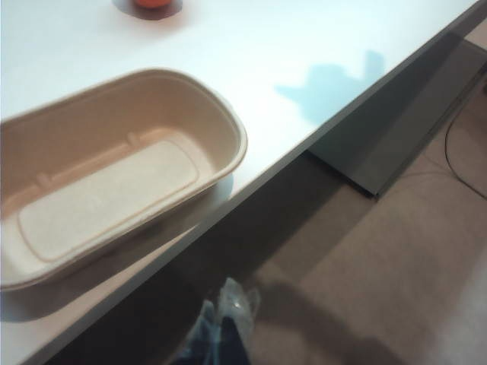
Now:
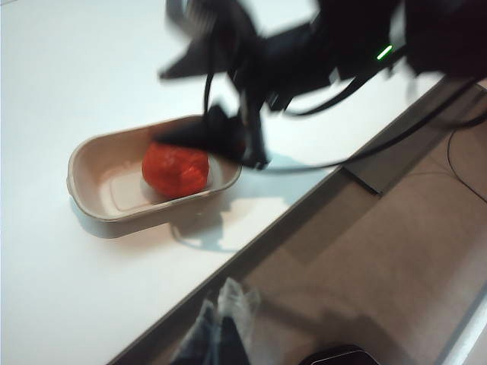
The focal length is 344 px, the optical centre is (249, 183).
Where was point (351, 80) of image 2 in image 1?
moved
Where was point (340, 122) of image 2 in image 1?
[341, 58]
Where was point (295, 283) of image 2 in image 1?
[287, 302]
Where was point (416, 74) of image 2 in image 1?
moved
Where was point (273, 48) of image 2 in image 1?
moved
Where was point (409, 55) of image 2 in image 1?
moved
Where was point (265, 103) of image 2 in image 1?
moved
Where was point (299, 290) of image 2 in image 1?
[292, 310]
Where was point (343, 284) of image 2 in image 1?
[343, 300]
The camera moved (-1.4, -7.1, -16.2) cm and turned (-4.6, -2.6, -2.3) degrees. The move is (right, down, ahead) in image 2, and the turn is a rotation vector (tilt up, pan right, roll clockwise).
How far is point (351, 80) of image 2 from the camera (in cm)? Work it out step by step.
In image 1: it moved, so can't triangulate
Estimated depth ≈ 26.8 cm
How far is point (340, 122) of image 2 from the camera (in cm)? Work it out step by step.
In image 1: (341, 58)
Lens distortion: small
Corrected for the turn = (341, 58) rotated by (4.6, 2.6, 2.3) degrees = (367, 28)
Parallax in y = 28 - 122 = -94 px
Pixels from centre = 28 - 183 = -155 px
Depth = (focal length · move down - pixels from centre · move ahead) / parallax = (344 · (-7.1) - (-155) · (-16.2)) / (-94) = (-2442.4 - 2511) / (-94) = -4953.4 / (-94) = 52.7 cm
